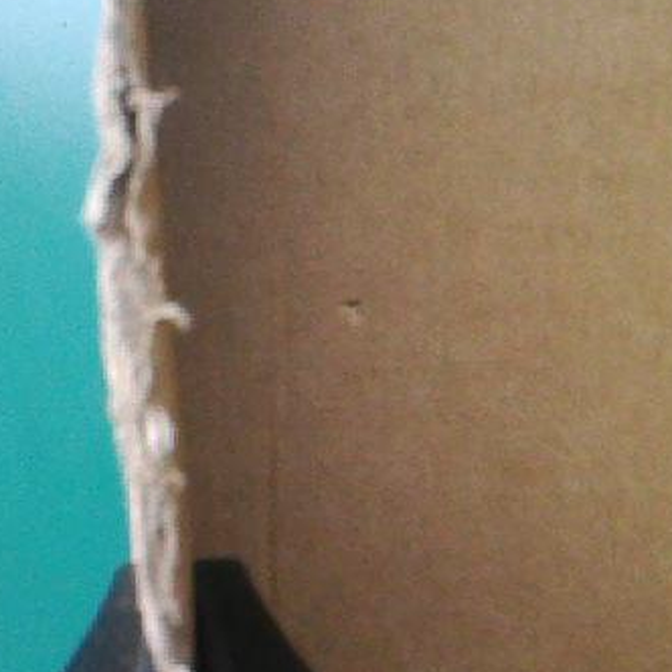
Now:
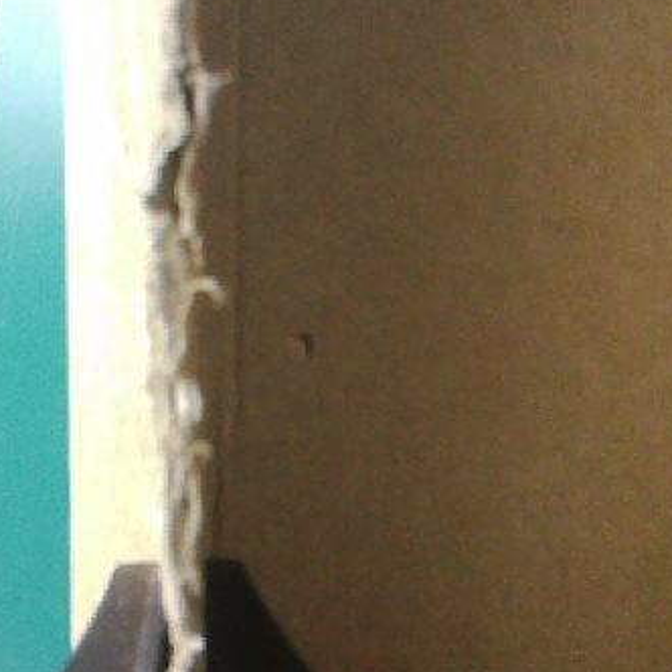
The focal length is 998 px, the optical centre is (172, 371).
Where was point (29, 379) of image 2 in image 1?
out of view
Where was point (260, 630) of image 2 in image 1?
on the gripper
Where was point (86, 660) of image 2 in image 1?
on the gripper
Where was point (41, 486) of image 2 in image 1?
out of view
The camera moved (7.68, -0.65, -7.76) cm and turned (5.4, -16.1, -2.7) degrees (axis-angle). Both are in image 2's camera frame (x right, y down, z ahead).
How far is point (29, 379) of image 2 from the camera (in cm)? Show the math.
In image 1: out of view, so can't triangulate
Depth by eye: about 53.7 cm
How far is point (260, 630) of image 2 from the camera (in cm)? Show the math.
In image 1: it moves with the camera, so can't triangulate
Depth by eye: about 9.7 cm
